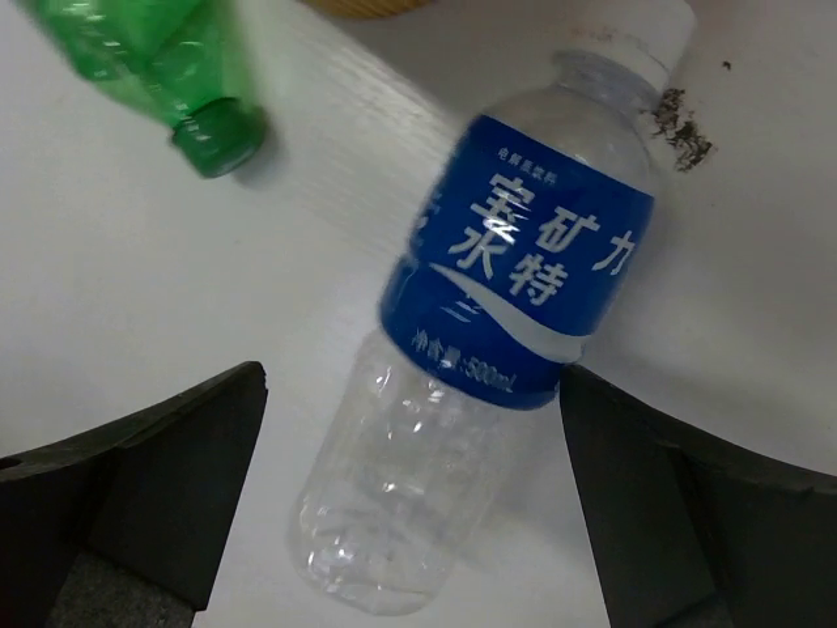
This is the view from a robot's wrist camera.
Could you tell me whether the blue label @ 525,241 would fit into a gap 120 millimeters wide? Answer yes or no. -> Yes.
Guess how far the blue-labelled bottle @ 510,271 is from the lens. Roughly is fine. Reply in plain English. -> The z-distance from the camera to the blue-labelled bottle @ 510,271 is 135 millimeters.
